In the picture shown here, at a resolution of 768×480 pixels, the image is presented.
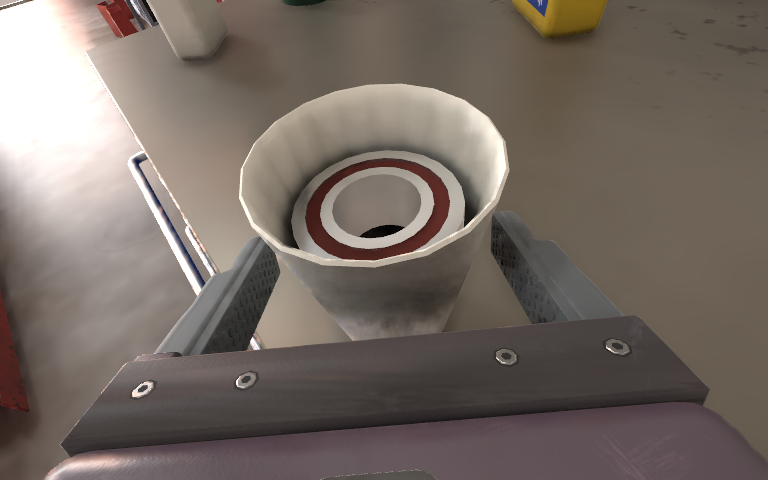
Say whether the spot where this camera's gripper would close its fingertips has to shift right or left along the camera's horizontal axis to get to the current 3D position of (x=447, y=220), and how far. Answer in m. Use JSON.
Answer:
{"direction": "right", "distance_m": 0.022}

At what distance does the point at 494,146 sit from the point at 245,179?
7.9 centimetres

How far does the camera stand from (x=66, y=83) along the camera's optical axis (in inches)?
115.22

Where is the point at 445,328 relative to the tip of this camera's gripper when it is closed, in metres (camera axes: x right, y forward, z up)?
(0.034, 0.028, -0.046)

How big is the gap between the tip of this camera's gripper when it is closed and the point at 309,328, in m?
0.072

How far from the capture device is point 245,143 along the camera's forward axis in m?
0.309

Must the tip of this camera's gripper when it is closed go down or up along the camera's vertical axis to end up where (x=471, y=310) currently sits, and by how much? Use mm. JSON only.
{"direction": "down", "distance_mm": 37}

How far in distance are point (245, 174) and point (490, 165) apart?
7.9 cm

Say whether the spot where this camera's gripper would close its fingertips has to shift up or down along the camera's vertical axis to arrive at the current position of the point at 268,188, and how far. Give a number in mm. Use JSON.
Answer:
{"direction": "up", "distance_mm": 20}

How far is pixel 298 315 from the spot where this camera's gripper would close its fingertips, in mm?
75

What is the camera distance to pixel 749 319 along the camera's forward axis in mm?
180

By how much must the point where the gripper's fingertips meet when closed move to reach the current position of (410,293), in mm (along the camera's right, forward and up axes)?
(9, -56, -14)

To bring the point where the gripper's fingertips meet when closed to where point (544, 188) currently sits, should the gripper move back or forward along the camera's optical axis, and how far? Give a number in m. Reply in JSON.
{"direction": "forward", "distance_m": 0.081}

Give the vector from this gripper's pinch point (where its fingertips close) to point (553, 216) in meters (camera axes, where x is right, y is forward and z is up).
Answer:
(0.109, 0.066, 0.017)

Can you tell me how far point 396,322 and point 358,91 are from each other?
8.8 centimetres

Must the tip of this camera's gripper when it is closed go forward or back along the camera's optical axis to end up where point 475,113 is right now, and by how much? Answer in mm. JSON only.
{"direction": "back", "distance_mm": 42}

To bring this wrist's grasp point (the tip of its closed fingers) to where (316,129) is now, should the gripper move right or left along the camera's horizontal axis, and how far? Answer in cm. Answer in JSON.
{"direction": "left", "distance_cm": 2.6}

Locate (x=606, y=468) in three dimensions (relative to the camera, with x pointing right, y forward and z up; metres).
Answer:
(0.030, 0.049, -0.031)

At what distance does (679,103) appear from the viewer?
11.25 inches

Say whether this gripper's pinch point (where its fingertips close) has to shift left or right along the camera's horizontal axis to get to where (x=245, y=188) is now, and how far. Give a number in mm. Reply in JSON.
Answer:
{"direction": "left", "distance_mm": 41}
